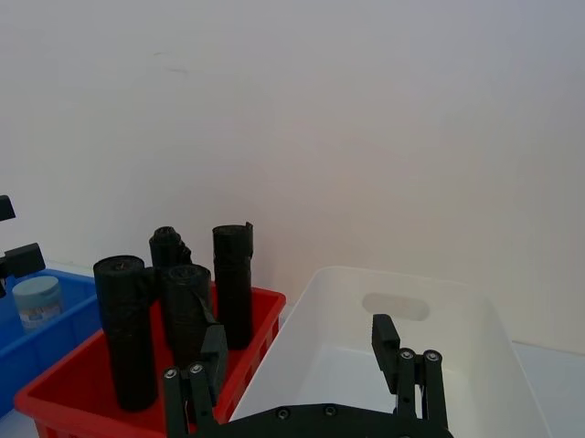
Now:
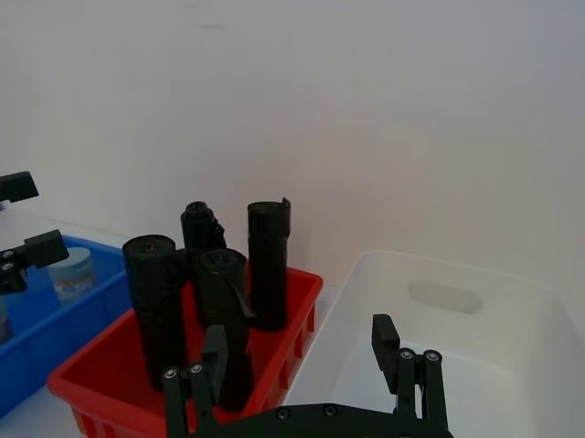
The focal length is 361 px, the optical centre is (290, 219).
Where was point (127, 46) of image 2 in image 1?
[98, 86]
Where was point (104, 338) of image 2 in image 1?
[73, 358]
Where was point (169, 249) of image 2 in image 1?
[138, 267]
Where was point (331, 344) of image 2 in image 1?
[291, 351]
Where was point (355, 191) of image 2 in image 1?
[312, 214]
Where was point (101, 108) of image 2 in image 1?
[72, 143]
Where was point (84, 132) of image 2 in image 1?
[53, 166]
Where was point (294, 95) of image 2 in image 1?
[254, 129]
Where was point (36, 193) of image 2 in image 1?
[13, 215]
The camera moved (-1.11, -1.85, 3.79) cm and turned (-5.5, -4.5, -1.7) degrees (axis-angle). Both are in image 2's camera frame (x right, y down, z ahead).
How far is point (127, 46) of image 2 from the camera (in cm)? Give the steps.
Match in image 1: (98, 86)
Lens distortion: small
Without the rotation = (98, 86) rotated by (5.5, 4.5, 1.7) degrees = (131, 46)
Parallax in x = 131 - 127 = 4 px, too small to triangulate
Depth by eye ≈ 51.7 cm
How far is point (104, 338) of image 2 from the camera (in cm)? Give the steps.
Match in image 1: (73, 358)
Lens distortion: small
Without the rotation = (73, 358) rotated by (5.5, 4.5, 1.7) degrees = (112, 309)
Parallax in y = 309 - 338 = -29 px
Pixels from centre = 309 - 219 = 90 px
Depth = (focal length * move down - pixels from centre * move ahead) / parallax = (361 * (-1.85) - 90 * 3.79) / (-29) = (-667.85 - 341.1) / (-29) = -1008.95 / (-29) = 34.8 cm
